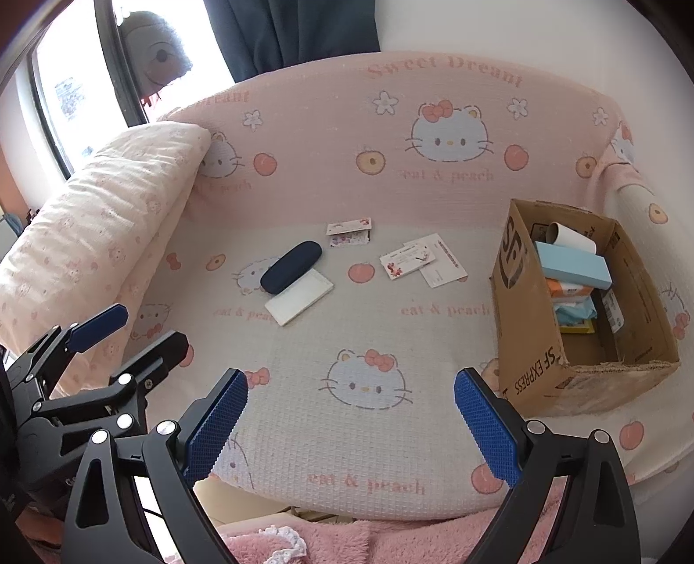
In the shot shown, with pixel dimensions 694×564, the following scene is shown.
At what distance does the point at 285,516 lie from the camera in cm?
28.0

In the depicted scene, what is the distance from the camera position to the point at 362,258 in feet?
1.952

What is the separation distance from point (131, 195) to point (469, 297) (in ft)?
2.306

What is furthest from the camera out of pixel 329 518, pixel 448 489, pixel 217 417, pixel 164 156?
pixel 164 156

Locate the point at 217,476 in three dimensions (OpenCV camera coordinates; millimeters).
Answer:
(-222, 325, 328)

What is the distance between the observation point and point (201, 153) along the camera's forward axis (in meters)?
0.547

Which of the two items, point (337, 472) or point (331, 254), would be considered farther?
point (331, 254)

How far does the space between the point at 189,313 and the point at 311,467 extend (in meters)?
0.449

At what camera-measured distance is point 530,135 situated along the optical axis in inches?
18.00

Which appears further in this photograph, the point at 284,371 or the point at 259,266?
the point at 259,266

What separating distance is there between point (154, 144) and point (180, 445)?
27.57 inches

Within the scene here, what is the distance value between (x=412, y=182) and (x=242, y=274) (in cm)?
46.4

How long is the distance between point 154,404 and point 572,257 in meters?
0.836

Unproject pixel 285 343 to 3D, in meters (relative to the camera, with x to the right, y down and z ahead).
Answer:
(-0.115, 0.113, 0.485)

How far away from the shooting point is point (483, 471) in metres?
0.278

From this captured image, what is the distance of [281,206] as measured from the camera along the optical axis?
69.9 cm

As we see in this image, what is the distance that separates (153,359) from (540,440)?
169 mm

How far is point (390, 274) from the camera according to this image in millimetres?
545

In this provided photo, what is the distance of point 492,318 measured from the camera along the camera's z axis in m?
0.449

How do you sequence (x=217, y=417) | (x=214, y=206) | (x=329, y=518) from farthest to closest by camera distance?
1. (x=214, y=206)
2. (x=329, y=518)
3. (x=217, y=417)

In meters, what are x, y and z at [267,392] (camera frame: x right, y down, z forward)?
(-0.138, 0.187, 0.422)

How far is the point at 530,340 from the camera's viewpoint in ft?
0.887
